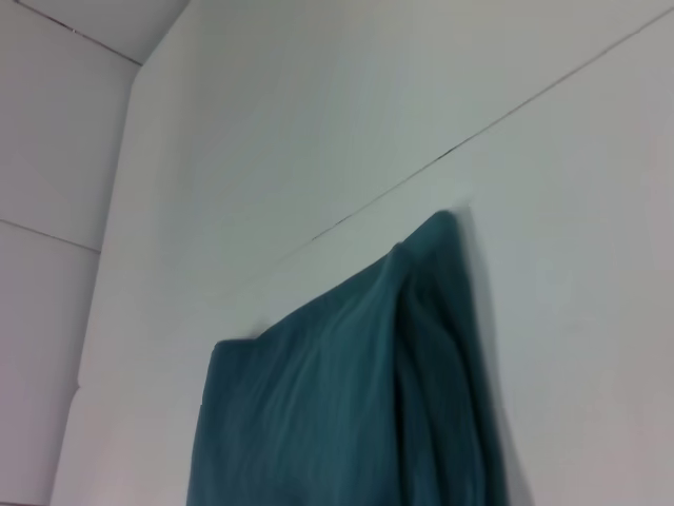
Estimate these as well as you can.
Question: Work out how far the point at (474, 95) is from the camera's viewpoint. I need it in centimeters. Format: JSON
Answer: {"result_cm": 41.8}

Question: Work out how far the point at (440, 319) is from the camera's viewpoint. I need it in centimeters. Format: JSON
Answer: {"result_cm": 34.2}

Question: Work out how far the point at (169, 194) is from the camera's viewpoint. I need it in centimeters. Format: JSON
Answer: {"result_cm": 83.2}

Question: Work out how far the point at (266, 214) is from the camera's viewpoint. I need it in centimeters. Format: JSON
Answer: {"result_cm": 59.8}

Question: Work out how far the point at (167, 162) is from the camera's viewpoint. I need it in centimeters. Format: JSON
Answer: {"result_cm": 87.3}

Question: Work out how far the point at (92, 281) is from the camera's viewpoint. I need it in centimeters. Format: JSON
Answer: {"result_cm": 97.1}

